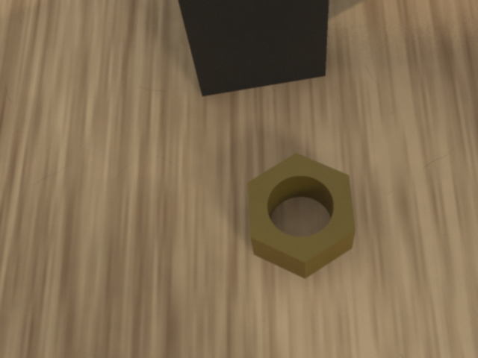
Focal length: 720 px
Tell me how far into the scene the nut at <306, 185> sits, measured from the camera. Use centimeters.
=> 28.0 cm.
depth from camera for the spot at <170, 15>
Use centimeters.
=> 33.5 cm.
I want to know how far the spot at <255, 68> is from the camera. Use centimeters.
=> 30.0 cm.
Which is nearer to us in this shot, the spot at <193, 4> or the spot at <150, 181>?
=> The spot at <193, 4>.
